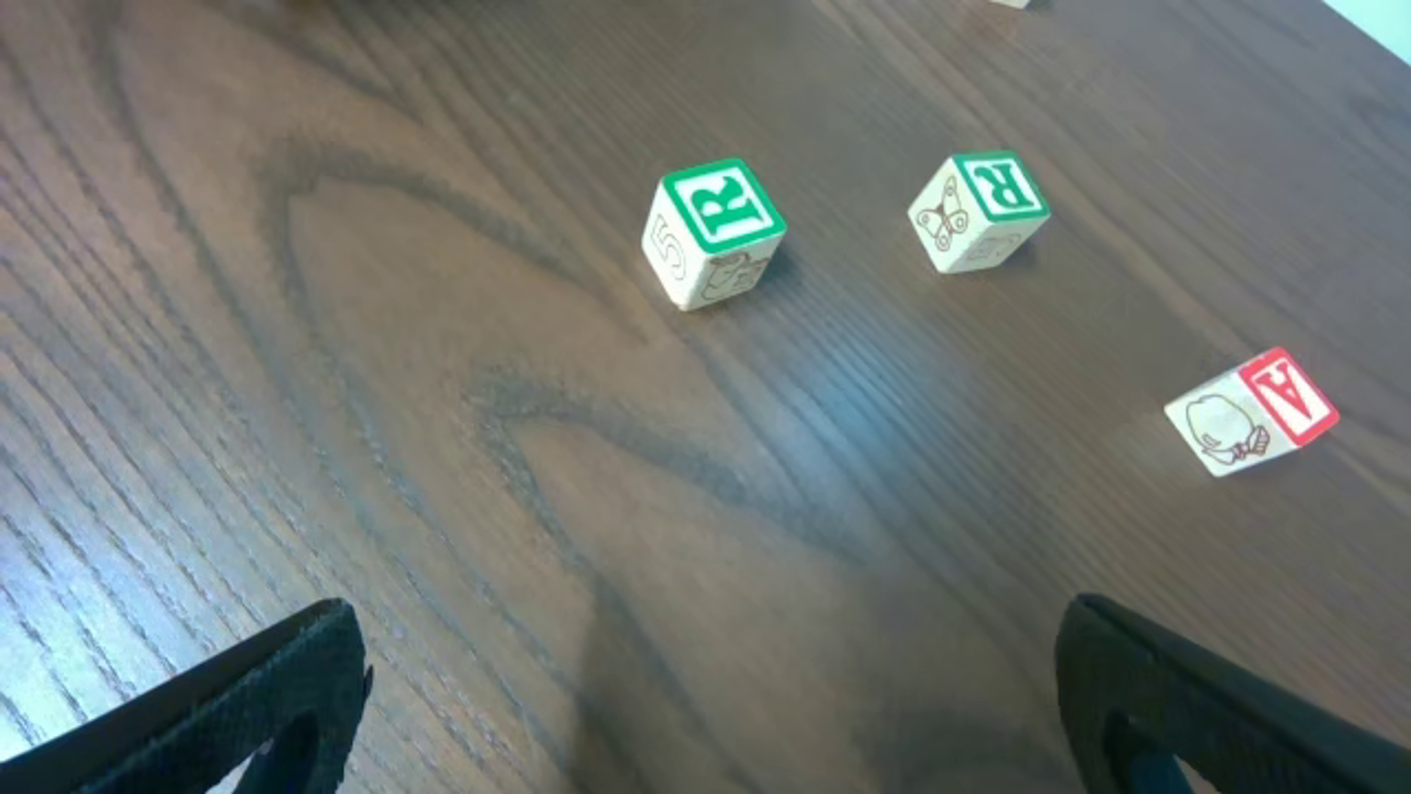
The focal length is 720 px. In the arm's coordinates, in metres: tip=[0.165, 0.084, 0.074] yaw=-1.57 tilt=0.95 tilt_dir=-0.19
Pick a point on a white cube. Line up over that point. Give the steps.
White cube: at (1257, 411)
Going straight down, the gripper lands at: (607, 709)
Gap right in the picture ≈ 0.202 m
Gap up in the picture ≈ 0.091 m
Picture right, in the arm's axes = (cos(yaw), sin(yaw)) = (cos(-1.57), sin(-1.57)) = (0.001, -1.000)
Picture up, in the arm's axes = (-sin(yaw), cos(yaw)) = (1.000, 0.001)
Move = gap right · picture right + gap up · picture up = 0.202 · (0.001, -1.000) + 0.091 · (1.000, 0.001) = (0.091, -0.202) m
Goal = tip + move = (0.165, 0.084) + (0.091, -0.202) = (0.256, -0.118) m
Length of the move = √(0.091² + (-0.202)²) = 0.222 m
Already lined up (within 0.02 m)? 0.222 ≥ 0.02, so no
